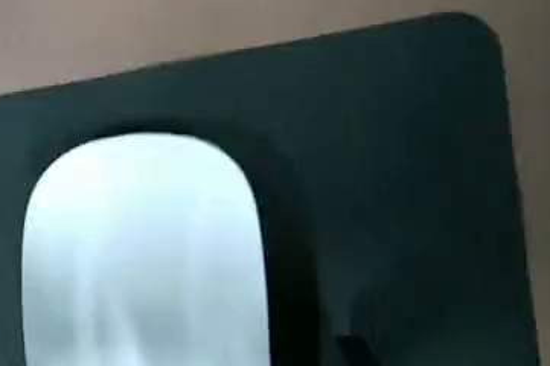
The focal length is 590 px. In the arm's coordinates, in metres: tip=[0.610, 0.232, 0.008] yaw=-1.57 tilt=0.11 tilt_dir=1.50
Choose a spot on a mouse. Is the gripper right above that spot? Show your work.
Mouse: at (145, 316)
Going straight down, the gripper lands at: (164, 343)
Error right in the picture: about -0.002 m
Error up in the picture: about 0.013 m
Picture right, in the arm's axes = (cos(yaw), sin(yaw)) = (cos(-1.57), sin(-1.57)) = (0.001, -1.000)
Picture up, in the arm's axes = (-sin(yaw), cos(yaw)) = (1.000, 0.001)
Move = error right * picture right + error up * picture up = -0.002 * (0.001, -1.000) + 0.013 * (1.000, 0.001) = (0.013, 0.002) m
New position = tip + move = (0.610, 0.232) + (0.013, 0.002) = (0.623, 0.234) m
Length of the move = sqrt(0.013^2 + 0.002^2) = 0.013 m
Lined up (within 0.02 m)? 0.013 < 0.02, so yes
